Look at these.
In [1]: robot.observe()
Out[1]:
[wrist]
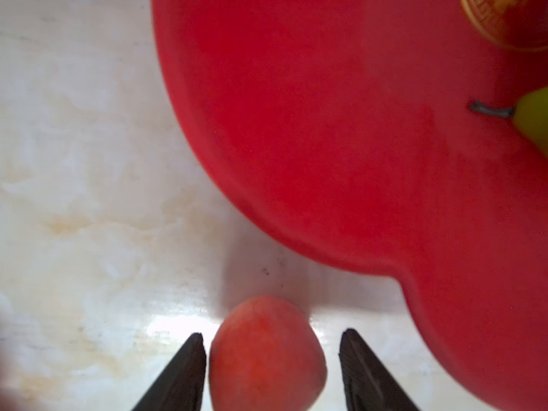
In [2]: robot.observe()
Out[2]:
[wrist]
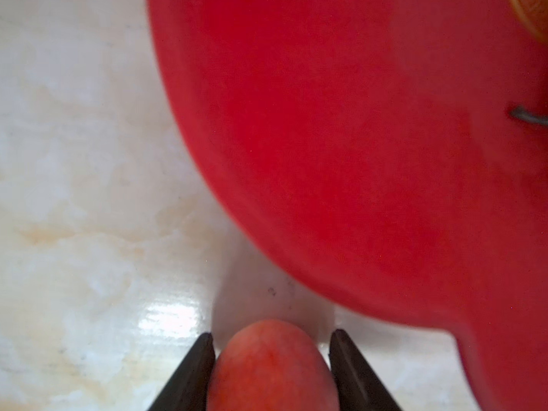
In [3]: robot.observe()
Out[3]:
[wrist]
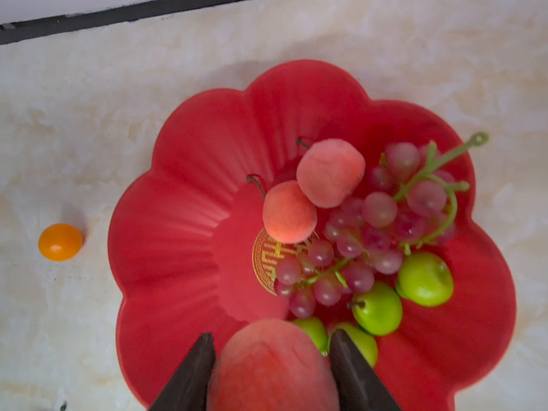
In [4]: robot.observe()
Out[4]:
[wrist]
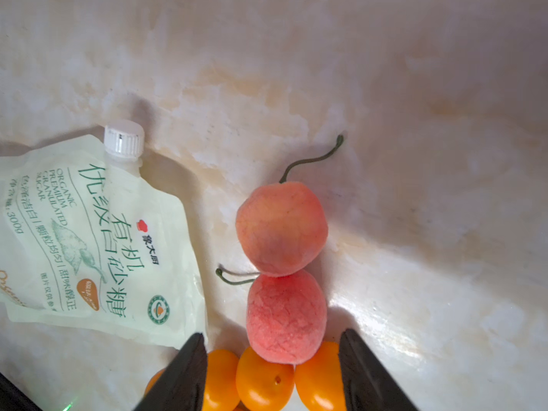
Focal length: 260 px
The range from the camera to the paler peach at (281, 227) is 104 mm.
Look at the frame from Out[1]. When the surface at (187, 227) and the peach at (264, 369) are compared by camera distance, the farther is the surface at (187, 227).
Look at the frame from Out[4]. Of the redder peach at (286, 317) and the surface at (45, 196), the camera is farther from the surface at (45, 196).
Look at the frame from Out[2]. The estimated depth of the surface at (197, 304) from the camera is 98 mm.
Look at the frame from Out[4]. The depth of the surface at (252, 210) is 110 mm.
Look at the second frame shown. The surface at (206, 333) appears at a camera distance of 93 mm.
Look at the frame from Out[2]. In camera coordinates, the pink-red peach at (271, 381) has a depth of 74 mm.
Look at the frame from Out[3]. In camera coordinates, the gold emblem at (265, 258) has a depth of 217 mm.
